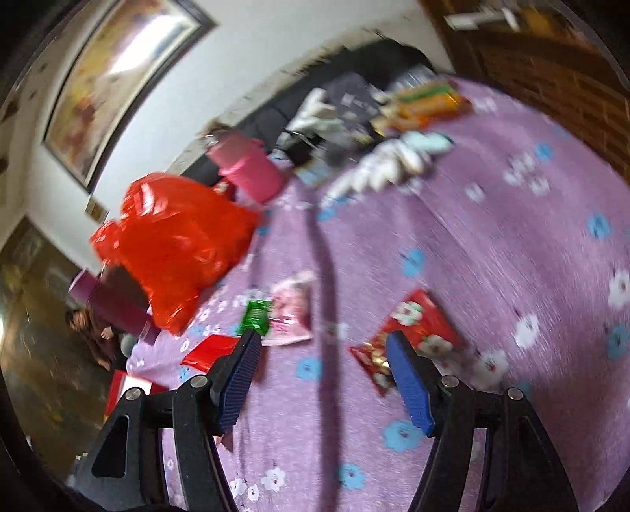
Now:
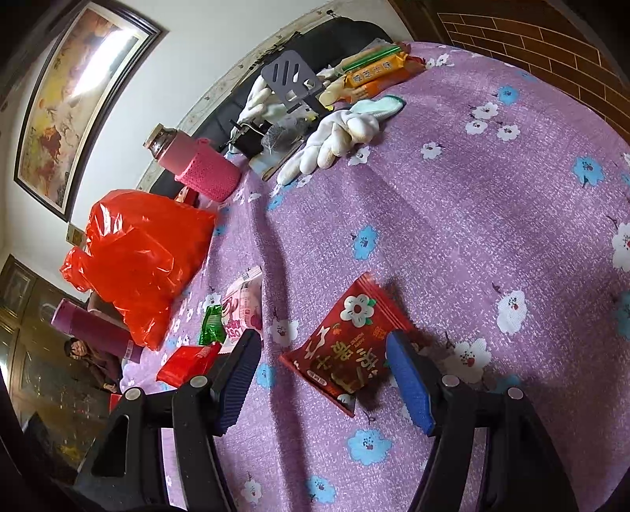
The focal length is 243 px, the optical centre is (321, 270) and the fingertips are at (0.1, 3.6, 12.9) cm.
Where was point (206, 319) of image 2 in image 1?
[247, 312]
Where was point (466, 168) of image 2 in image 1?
[501, 211]
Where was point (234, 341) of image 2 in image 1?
[280, 335]
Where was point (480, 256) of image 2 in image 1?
[506, 285]
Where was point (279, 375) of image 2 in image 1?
[326, 369]
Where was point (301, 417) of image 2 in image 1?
[341, 408]
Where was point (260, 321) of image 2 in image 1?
[310, 320]
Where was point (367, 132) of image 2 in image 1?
[420, 166]
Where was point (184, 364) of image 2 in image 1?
[213, 353]
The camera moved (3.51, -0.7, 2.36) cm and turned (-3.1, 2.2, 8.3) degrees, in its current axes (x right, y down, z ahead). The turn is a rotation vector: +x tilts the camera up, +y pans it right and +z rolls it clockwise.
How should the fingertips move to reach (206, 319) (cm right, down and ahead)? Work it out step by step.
Match in image 1: (247, 312)
Lens distortion: too large to triangulate
Depth ≈ 22.5 cm
Right of the camera ≈ -11.8 cm
Down from the camera ≈ 5.0 cm
Offset = (right, down, depth) − fingertips = (-11.8, 5.0, 22.5) − (0.1, 3.6, 12.9) = (-11.9, 1.4, 9.6) cm
Between the fingers? no
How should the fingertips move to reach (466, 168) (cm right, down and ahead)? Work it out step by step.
Match in image 1: (501, 211)
Lens distortion: too large to triangulate
Depth ≈ 13.5 cm
Right of the camera ≈ 10.0 cm
Down from the camera ≈ -7.1 cm
Offset = (right, down, depth) − fingertips = (10.0, -7.1, 13.5) − (0.1, 3.6, 12.9) = (9.9, -10.7, 0.6) cm
Between the fingers? no
